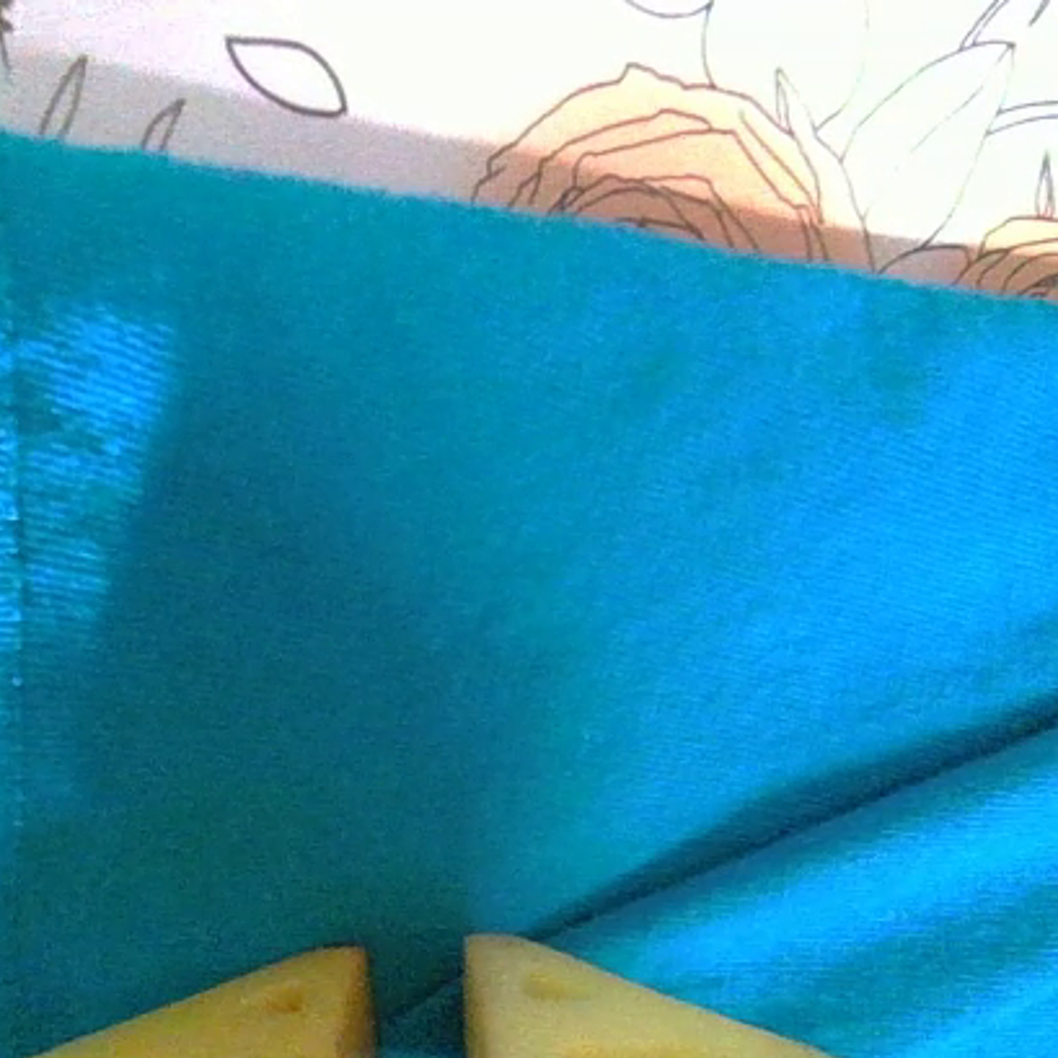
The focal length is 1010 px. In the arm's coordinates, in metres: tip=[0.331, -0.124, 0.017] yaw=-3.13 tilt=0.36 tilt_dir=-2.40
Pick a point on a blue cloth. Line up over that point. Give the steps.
Blue cloth: pixel (130, 580)
Going straight down, the gripper lands at: (413, 991)
Error right in the picture ~ -0.024 m
Error up in the picture ~ 0.041 m
Picture right, in the arm's axes = (cos(yaw), sin(yaw)) = (cos(-3.13), sin(-3.13)) = (-1.000, -0.012)
Picture up, in the arm's axes = (-sin(yaw), cos(yaw)) = (0.012, -1.000)
Move = error right * picture right + error up * picture up = -0.024 * (-1.000, -0.012) + 0.041 * (0.012, -1.000) = (0.024, -0.041) m
New position = tip + move = (0.331, -0.124) + (0.024, -0.041) = (0.355, -0.165) m
Distance to move = sqrt(0.024**2 + (-0.041)**2) = 0.048 m
Lined up before moving (within 0.02 m)? 0.048 >= 0.02, so no
